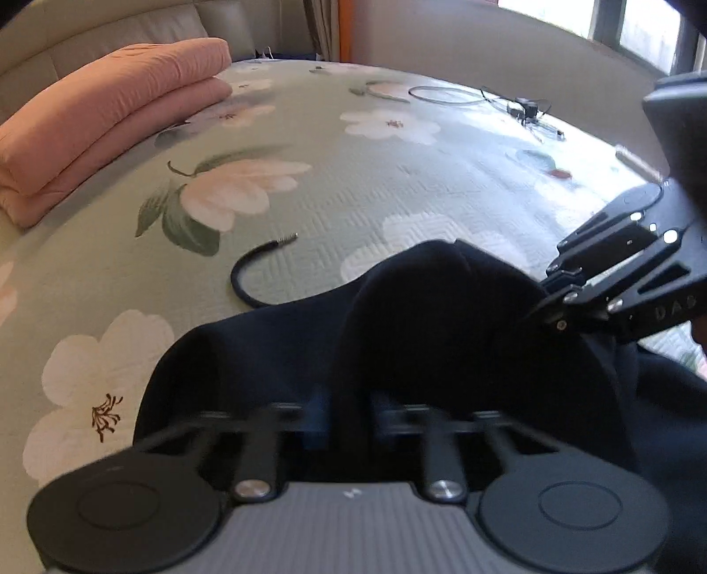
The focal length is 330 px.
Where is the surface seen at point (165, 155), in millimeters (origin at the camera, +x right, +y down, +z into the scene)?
(-339, -285, 489)

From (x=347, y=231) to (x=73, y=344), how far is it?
12.28 inches

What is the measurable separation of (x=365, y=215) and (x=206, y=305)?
19.3 centimetres

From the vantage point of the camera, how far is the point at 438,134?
0.542 meters

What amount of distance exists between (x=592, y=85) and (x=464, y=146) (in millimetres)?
1384

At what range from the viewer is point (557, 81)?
111.0 centimetres

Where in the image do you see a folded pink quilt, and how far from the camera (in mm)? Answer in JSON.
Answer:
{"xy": [102, 128], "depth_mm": 446}

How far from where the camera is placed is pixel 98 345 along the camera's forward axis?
248 millimetres

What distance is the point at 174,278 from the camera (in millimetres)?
302

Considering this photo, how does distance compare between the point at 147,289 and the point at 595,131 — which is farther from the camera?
the point at 595,131

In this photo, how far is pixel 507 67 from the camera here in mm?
1196

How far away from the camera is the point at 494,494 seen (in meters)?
0.055

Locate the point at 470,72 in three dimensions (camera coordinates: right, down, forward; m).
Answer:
(0.621, -1.246, 1.311)

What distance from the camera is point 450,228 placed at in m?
0.349

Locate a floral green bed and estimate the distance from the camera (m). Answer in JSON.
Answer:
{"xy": [363, 186], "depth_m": 0.400}

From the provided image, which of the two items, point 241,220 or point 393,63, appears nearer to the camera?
point 241,220

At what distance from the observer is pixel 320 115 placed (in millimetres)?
592

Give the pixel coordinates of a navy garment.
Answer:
(274, 345)

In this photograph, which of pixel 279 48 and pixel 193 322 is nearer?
pixel 193 322

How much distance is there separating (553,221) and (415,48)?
62.72 inches
